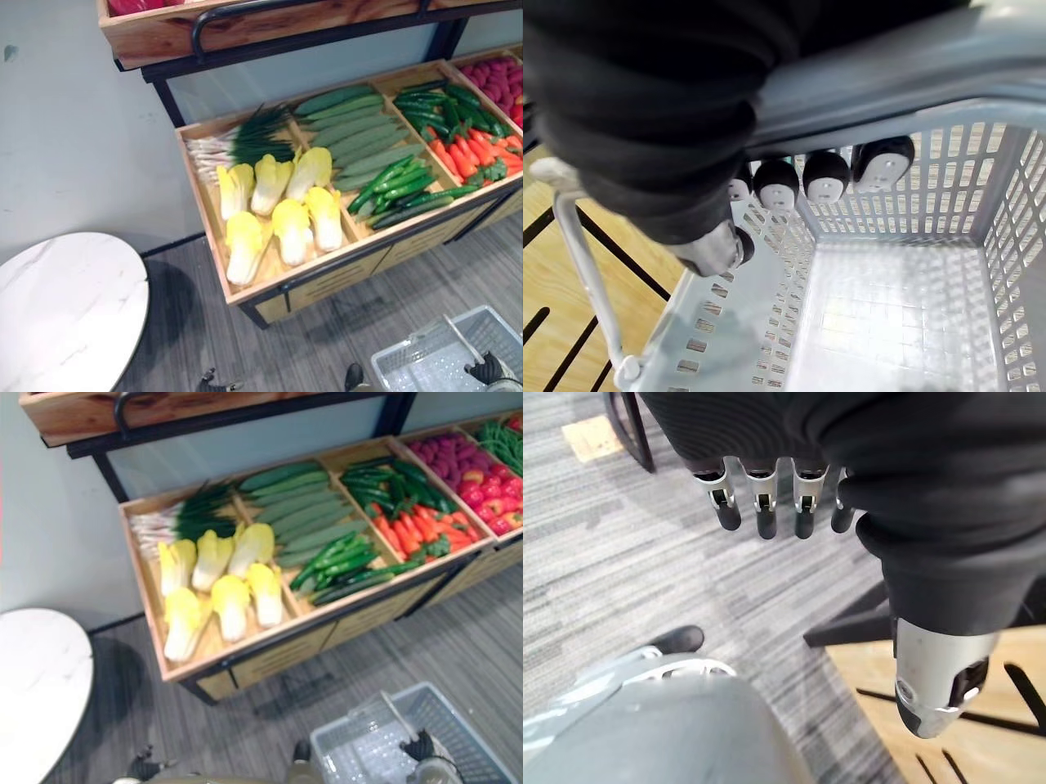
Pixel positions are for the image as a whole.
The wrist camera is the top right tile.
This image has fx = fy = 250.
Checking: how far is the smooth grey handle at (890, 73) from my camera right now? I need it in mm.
55 mm
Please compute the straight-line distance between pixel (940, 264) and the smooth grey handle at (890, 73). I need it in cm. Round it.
31 cm
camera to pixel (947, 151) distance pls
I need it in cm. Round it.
21 cm
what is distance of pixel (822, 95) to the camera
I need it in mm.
61 mm
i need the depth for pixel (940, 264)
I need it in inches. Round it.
11 in
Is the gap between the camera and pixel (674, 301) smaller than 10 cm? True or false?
false
